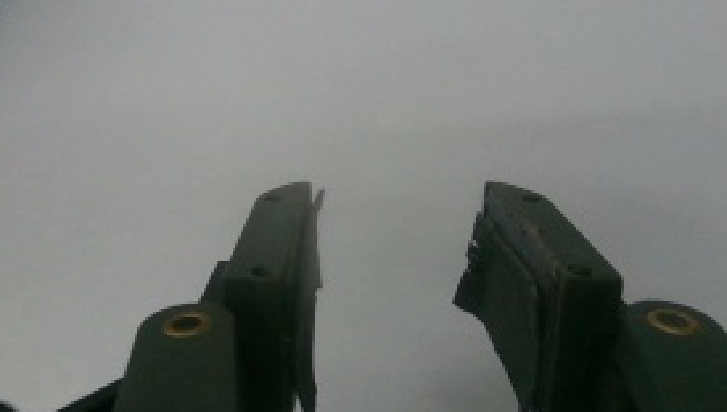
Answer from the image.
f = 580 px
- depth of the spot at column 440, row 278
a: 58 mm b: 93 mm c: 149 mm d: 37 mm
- c
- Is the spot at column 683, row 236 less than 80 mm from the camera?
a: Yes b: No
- b
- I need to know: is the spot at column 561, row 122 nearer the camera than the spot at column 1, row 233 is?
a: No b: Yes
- b
